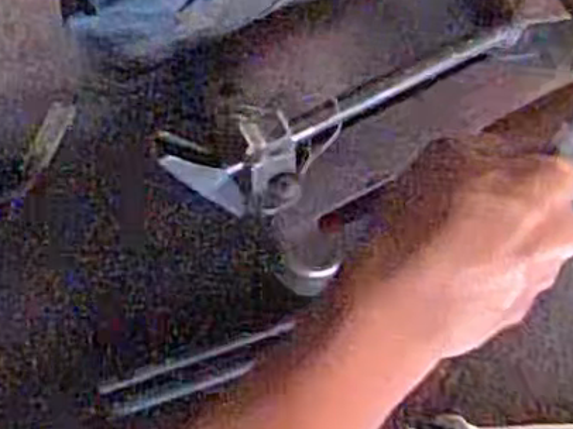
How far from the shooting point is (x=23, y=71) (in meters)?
0.723

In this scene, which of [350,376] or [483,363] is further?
[483,363]

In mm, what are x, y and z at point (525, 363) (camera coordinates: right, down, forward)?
(182, 113, 695)

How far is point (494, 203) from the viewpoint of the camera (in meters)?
0.373

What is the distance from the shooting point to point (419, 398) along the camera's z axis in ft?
2.209

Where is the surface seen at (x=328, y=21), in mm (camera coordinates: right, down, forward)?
(31, -142, 667)

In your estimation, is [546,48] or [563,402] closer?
[546,48]

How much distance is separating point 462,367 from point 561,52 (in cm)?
24.1

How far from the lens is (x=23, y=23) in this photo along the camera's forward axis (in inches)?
28.87

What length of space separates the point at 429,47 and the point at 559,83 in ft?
0.300

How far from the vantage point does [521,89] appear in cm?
63.2

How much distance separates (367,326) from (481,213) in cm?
6.6

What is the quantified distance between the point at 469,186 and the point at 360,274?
0.058 meters

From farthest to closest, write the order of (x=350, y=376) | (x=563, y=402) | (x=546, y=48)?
(x=563, y=402)
(x=546, y=48)
(x=350, y=376)

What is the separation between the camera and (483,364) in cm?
69.2

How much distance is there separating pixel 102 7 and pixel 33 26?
21.0 centimetres

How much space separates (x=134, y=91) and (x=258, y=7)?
0.478 ft

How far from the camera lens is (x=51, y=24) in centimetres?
73.4

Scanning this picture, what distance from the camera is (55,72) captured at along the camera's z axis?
72.4 centimetres

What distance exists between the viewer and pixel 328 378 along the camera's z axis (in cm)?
35.1

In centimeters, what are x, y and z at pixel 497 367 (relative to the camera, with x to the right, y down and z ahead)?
(16.0, 11.6, 69.4)

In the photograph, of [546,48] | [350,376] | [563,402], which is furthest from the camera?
[563,402]

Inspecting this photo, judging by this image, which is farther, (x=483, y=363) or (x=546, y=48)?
(x=483, y=363)
